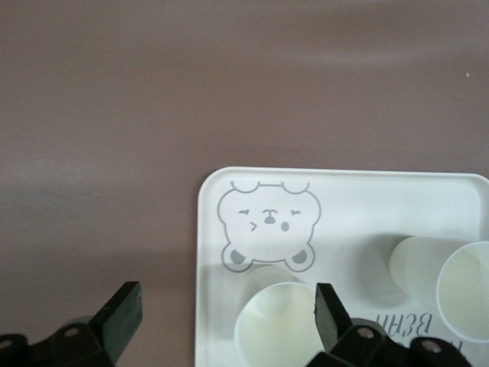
**if the hand moves 30 cm straight ahead, does it still fall short of the cream bear tray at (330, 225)
1. Yes 2. No**
2.

**Is the gripper currently to the right of the cup at (442, 271), so that it must move left?
1. Yes 2. No**
2.

**lateral delta fingertips to the cream bear tray
1. right 9.5 cm 2. left 9.5 cm**
1.

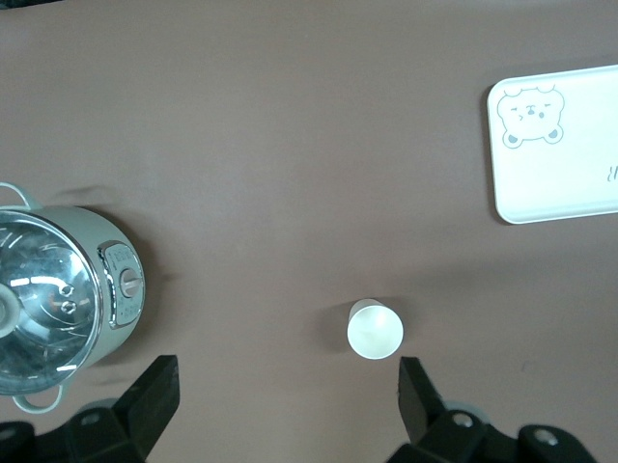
**if the hand moves 20 cm straight ahead, does it still fall short of the cup
1. Yes 2. No**
1.

**Is the gripper currently to the right of the cup, so that it must move left?
1. Yes 2. No**
2.

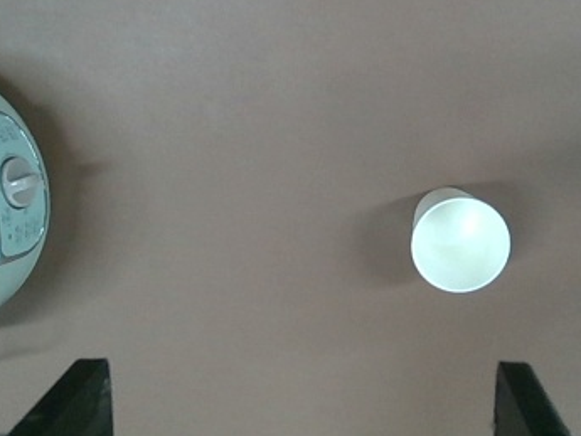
**if the hand moves 60 cm straight ahead, does it still fall short of the cup at (460, 243)
1. Yes 2. No**
2.

**Is the gripper currently to the right of the cup at (460, 243), so that it must move left?
1. No 2. Yes**
1.

